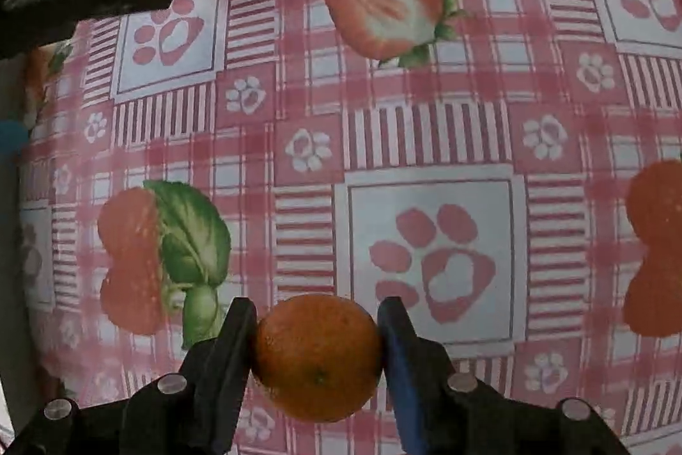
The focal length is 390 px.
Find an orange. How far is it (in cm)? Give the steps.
Pixel: (316, 343)
Edge pixels: (252, 354), (381, 362)
Apparent size = sqrt((381 - 252)**2 + (362 - 354)**2) = 129 px
Physical size ~ 3.5 cm
Depth = focal length * physical size / apparent size = 390 * 3.5 / 129 = 10.6 cm
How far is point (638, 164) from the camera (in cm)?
13.8
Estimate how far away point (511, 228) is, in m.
0.15
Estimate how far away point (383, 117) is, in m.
0.17
